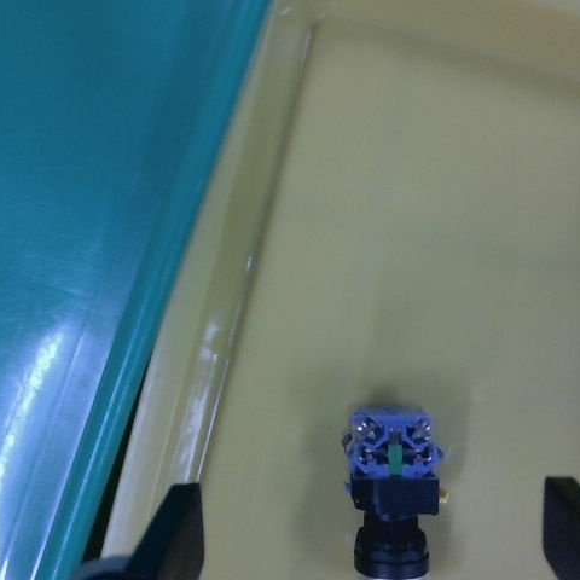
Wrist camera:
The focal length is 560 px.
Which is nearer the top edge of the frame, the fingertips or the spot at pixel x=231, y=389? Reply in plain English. The spot at pixel x=231, y=389 is closer to the top edge than the fingertips.
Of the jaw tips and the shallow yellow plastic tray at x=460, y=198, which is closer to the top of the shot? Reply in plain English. The shallow yellow plastic tray at x=460, y=198 is closer to the top edge than the jaw tips.
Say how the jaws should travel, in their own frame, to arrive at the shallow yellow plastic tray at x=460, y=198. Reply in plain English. Approximately 47 mm to the right, 88 mm up and 99 mm forward.
